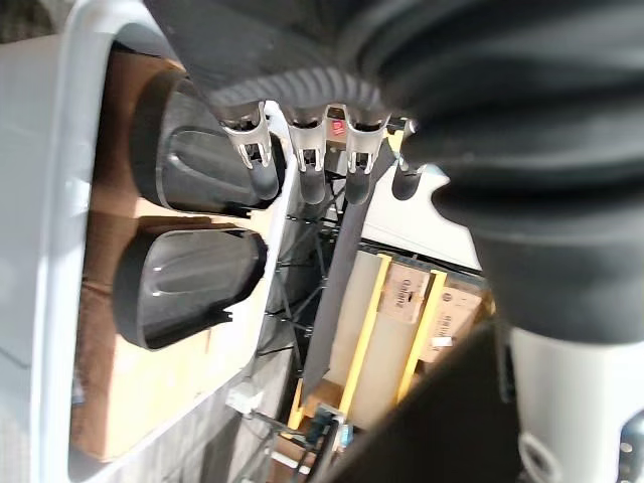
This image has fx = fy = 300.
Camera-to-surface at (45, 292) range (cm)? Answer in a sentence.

The surface at (45, 292) lies at roughly 26.5 cm from the camera.

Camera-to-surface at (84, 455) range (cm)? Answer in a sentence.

The surface at (84, 455) lies at roughly 35.8 cm from the camera.

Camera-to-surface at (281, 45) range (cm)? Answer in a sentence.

The surface at (281, 45) lies at roughly 6.6 cm from the camera.

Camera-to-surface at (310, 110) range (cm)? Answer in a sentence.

The surface at (310, 110) lies at roughly 10.5 cm from the camera.

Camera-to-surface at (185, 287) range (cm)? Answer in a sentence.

The surface at (185, 287) lies at roughly 37.6 cm from the camera.

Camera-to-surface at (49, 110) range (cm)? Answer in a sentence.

The surface at (49, 110) lies at roughly 23.2 cm from the camera.

